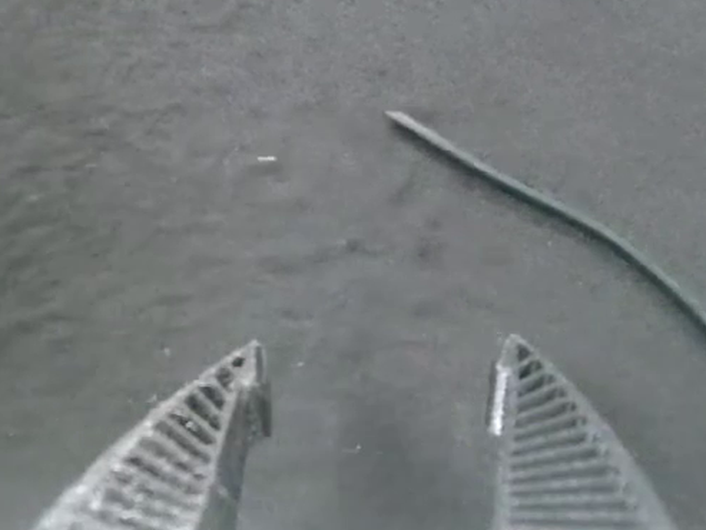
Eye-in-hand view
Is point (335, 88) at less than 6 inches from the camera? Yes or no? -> No
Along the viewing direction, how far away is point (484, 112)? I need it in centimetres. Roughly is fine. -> 19 centimetres
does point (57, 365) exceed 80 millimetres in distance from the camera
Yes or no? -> Yes
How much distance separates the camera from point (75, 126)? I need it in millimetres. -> 177 millimetres
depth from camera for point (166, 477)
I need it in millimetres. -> 92 millimetres
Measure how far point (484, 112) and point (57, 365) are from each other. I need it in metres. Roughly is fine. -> 0.13 metres
